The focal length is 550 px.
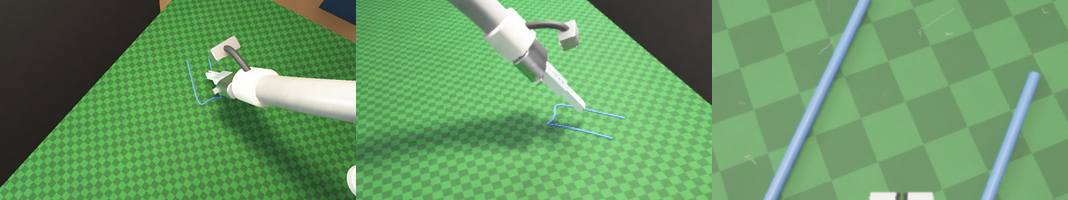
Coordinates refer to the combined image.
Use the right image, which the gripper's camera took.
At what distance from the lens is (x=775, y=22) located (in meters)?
0.208

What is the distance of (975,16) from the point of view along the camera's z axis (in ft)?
0.682

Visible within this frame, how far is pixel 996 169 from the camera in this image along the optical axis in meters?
0.184

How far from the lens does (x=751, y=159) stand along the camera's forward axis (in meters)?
0.191

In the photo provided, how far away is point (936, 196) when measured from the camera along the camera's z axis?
0.186 metres
